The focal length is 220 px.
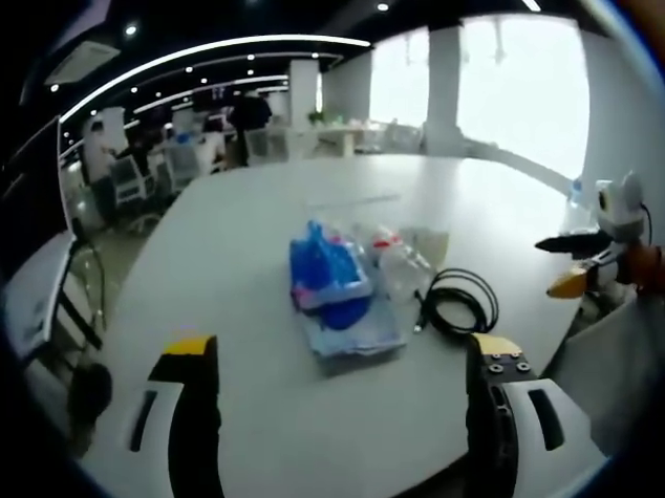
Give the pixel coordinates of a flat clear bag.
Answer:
(358,331)

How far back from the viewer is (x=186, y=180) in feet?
6.300

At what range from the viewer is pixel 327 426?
164 millimetres

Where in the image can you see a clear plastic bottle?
(400, 265)

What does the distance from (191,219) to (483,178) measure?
127.3 cm

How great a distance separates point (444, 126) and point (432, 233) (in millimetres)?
1534

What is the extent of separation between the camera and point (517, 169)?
5.224ft

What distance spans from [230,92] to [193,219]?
2.837 meters

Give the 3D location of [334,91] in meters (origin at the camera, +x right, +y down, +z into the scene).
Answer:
(0.005, -4.479, 5.214)

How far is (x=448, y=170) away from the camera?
0.979m

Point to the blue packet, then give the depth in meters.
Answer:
(329, 273), 0.275 meters

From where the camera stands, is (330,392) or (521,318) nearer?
(330,392)

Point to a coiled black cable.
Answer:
[460, 304]

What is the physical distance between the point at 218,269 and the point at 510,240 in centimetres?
65.1

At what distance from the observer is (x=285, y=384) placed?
20.2 cm

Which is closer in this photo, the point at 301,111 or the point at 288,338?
the point at 288,338

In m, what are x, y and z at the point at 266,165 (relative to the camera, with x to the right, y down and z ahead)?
(-0.321, -0.405, 0.996)

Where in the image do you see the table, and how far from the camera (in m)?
(258, 417), 0.166 m

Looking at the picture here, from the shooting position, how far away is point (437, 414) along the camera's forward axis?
161 mm

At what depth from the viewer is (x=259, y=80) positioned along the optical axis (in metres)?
4.520

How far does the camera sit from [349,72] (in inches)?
164.07

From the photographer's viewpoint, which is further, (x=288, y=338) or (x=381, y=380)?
(x=288, y=338)
